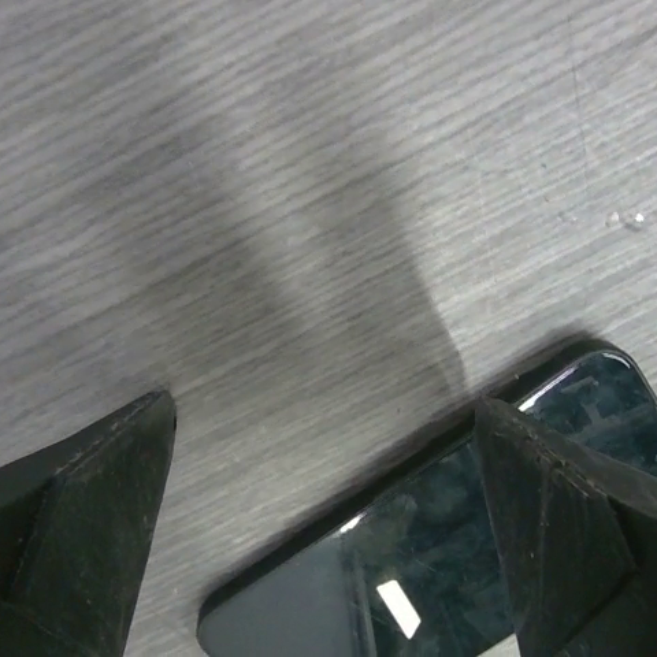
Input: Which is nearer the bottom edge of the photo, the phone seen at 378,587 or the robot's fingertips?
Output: The phone seen at 378,587 is nearer the bottom of the photo than the robot's fingertips.
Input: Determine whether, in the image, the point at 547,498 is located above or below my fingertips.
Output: The point at 547,498 appears below the fingertips in the image.
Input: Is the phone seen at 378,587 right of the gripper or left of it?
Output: Easy: right.
